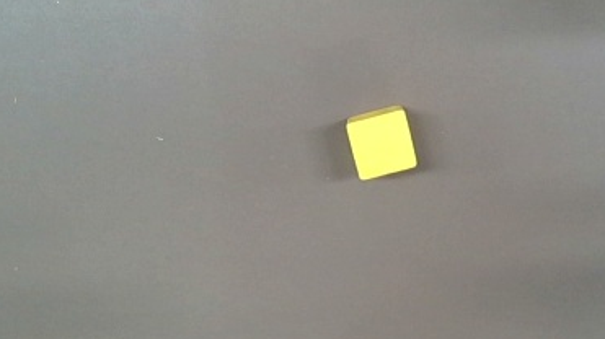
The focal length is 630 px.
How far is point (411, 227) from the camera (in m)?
0.587
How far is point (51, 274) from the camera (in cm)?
59.5
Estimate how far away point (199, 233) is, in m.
0.587
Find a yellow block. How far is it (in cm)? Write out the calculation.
Pixel: (379, 134)
Edges: (373, 110), (389, 174)
Size in pixels = √((389 − 373)² + (174 − 110)²) = 66 px
True size ≈ 5.4 cm
Distance = focal length × true size / size in pixels = 630 × 5.4 / 66 = 51.5 cm
